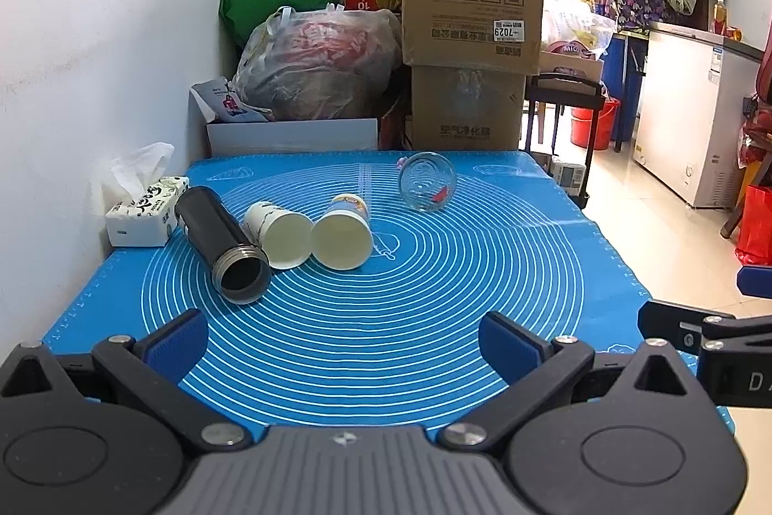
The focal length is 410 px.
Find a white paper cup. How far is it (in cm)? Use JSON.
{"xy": [342, 235], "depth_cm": 45.9}
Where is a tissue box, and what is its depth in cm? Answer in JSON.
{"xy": [146, 222], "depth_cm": 51.4}
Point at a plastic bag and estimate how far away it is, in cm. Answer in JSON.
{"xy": [305, 65], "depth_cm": 84.1}
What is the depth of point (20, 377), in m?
0.067
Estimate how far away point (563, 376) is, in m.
0.075
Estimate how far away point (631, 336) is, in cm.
33.3
